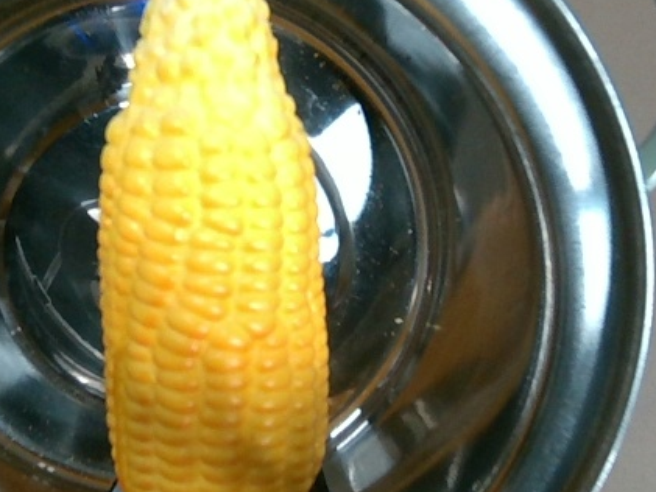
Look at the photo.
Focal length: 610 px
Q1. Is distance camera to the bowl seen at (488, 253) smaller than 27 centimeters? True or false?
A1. True

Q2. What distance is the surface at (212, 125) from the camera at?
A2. Approximately 10.8 centimeters

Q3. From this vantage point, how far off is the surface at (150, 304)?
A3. Approximately 11.3 centimeters

